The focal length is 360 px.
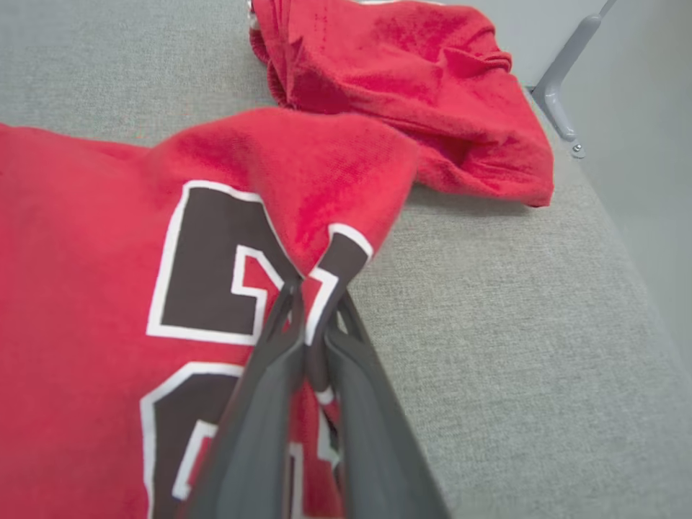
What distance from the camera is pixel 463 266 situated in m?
0.185

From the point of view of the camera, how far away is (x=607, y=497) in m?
0.150

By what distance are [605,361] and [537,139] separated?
0.111m

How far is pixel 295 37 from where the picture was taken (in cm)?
14.6

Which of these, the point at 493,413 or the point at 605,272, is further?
the point at 605,272

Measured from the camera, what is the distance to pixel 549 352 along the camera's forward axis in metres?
0.175

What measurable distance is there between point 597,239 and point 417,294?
0.126 meters

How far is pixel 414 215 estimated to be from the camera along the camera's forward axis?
19.1cm

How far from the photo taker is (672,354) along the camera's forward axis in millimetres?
194

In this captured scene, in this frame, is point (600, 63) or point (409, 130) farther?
point (600, 63)

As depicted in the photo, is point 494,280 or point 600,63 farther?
point 600,63

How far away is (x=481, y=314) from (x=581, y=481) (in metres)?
0.075

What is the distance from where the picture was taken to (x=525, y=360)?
17.0 cm

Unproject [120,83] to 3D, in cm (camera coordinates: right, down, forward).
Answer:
(-13.0, -10.3, 19.0)

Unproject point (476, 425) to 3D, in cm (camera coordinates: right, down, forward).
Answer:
(5.3, 6.8, 15.1)

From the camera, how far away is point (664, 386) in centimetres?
18.2

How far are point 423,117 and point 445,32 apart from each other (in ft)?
0.305
